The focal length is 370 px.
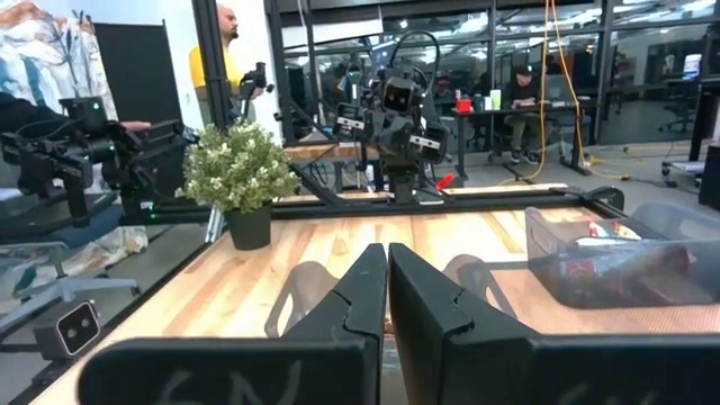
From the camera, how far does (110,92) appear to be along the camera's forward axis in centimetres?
288.6

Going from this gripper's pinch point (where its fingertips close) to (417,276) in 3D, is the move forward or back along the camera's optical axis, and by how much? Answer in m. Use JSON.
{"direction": "back", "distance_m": 0.027}

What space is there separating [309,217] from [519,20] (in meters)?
4.606

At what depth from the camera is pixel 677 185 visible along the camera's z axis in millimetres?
3417

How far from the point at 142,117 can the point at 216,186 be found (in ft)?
9.869

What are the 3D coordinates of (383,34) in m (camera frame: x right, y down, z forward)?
(0.322, -2.028, 4.500)

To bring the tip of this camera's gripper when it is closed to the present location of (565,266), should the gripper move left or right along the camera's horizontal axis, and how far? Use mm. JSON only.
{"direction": "right", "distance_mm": 220}

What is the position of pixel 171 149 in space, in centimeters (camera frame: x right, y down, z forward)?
(-41.2, -11.1, 81.1)

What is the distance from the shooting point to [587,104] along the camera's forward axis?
453.1 cm

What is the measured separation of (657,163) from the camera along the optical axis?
4.164 meters

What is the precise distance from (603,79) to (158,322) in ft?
17.860

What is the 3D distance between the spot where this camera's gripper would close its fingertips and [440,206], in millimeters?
667

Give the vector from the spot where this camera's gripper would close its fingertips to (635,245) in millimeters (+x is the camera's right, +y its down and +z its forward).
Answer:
(283, 31, 273)

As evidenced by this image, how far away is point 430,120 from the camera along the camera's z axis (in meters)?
0.588

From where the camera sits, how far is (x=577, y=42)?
172.40 inches

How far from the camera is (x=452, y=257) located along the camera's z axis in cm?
56.1

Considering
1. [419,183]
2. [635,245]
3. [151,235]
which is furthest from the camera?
[151,235]

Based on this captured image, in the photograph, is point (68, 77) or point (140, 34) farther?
point (140, 34)

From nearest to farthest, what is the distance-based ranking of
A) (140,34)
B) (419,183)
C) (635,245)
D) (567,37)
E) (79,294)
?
(635,245)
(419,183)
(79,294)
(140,34)
(567,37)

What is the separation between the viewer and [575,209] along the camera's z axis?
716 millimetres

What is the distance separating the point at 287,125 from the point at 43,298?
5.586 feet

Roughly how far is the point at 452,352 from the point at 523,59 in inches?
199.64

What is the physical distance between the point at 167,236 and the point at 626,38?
217.23 inches

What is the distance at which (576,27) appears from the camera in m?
4.349

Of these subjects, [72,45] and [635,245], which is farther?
[72,45]

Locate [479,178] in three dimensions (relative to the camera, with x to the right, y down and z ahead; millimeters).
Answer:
(1450, -244, 4321)

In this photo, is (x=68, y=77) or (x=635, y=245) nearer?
(x=635, y=245)
